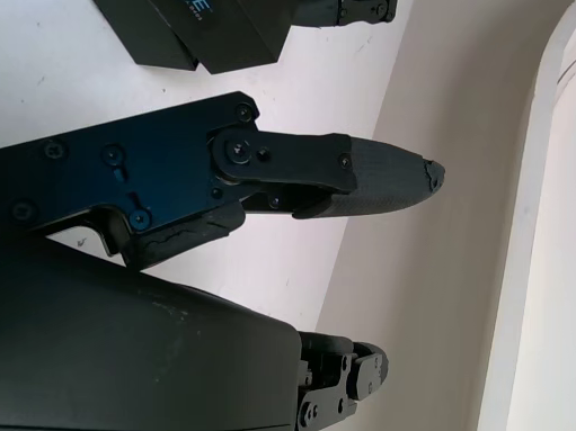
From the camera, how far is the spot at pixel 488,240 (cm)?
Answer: 78.4 centimeters or so.
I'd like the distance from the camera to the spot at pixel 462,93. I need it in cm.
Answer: Its depth is about 87.0 centimeters.
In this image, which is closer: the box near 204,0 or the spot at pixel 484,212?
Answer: It looks like the box near 204,0 is nearer.
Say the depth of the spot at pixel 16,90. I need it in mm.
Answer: Roughly 174 millimeters.
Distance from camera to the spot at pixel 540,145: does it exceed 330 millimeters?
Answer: yes
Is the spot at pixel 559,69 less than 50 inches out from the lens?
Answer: yes
